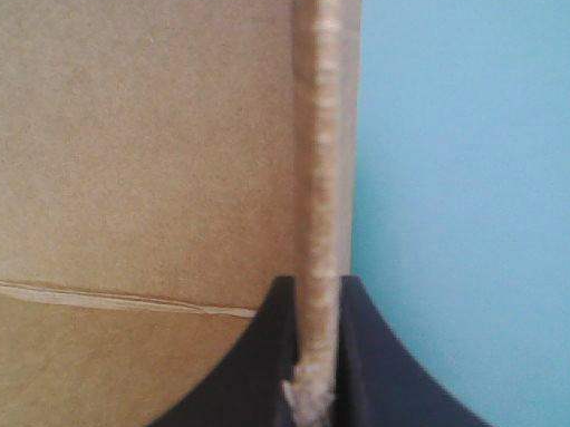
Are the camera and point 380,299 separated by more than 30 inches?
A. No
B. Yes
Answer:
A. No
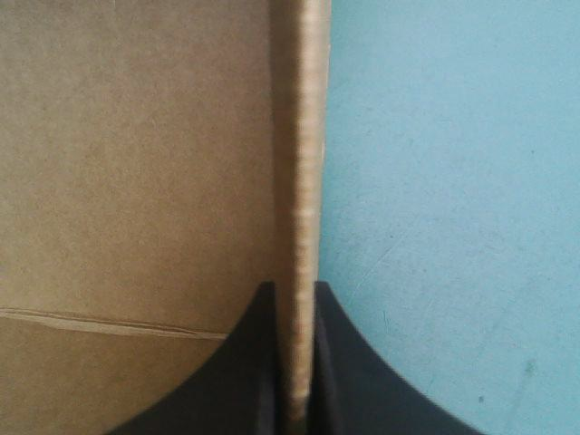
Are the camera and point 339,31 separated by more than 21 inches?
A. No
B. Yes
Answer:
A. No
